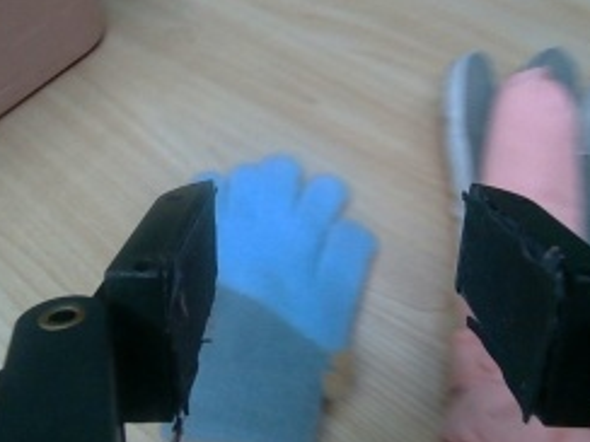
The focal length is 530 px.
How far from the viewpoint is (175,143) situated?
27.4 centimetres

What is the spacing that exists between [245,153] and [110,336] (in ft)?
0.679

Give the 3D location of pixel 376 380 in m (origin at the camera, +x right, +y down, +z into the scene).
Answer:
(0.032, 0.062, 0.208)

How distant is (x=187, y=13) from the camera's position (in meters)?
0.329

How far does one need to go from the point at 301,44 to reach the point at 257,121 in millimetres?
65

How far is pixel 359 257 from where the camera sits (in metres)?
0.233

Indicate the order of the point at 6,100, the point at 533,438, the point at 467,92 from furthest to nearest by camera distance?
the point at 6,100 > the point at 467,92 > the point at 533,438

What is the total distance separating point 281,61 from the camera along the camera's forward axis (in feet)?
0.996

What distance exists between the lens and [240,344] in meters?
0.206

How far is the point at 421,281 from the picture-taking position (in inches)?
9.00

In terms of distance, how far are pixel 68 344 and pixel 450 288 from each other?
0.615 ft

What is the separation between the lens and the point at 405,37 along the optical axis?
31.1 cm

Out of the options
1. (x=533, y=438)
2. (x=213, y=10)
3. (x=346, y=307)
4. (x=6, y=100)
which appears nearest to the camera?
(x=533, y=438)

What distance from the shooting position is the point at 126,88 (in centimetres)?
29.6

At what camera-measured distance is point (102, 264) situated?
238 mm

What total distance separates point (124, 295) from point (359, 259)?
0.552 feet

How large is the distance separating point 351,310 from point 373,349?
0.058 ft

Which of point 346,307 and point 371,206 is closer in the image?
point 346,307

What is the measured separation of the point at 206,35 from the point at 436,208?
0.580 feet

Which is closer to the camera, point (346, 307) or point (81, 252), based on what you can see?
point (346, 307)

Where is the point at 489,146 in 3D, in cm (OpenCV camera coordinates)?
(7.7, -3.0, 20.7)

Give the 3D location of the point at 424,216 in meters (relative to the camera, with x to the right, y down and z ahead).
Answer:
(0.060, -0.002, 0.246)
